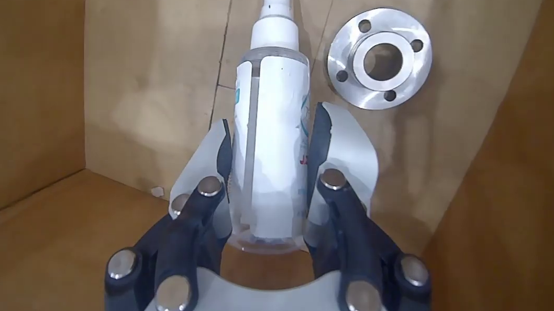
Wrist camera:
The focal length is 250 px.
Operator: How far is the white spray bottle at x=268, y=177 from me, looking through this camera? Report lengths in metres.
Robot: 0.107
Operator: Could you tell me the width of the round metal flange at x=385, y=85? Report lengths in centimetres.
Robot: 5.6
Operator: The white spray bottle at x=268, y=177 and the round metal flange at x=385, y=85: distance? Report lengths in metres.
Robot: 0.084
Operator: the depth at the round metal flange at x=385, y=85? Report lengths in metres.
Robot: 0.139
